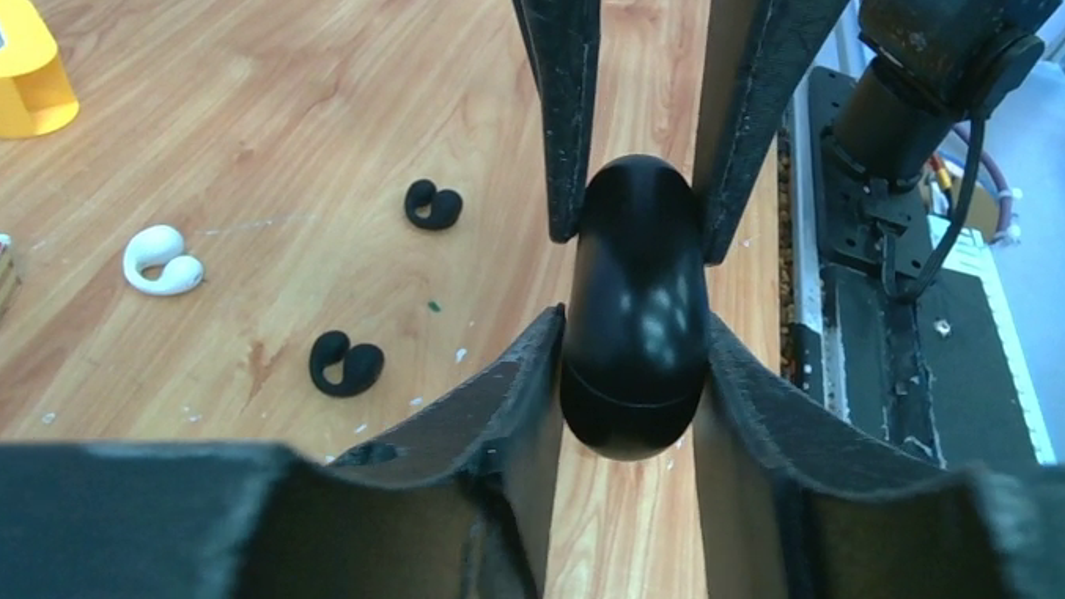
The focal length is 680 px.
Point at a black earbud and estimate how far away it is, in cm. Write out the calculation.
Pixel: (362, 357)
Edge pixels: (310, 353), (375, 380)
Size in the image = sqrt((375 - 310)^2 + (380 - 353)^2) = 70 px
Physical size ≈ 2.6 cm
Depth = focal length * physical size / size in the image = 680 * 2.6 / 70 = 25.3 cm
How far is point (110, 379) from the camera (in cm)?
22.5
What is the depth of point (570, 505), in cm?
24.2
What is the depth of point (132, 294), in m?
0.25
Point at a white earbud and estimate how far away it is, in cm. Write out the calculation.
Pixel: (154, 250)
Edge pixels: (138, 235), (179, 293)
Size in the image = sqrt((179 - 138)^2 + (293 - 235)^2) = 71 px
Physical size ≈ 2.7 cm
Depth = focal length * physical size / size in the image = 680 * 2.7 / 71 = 25.9 cm
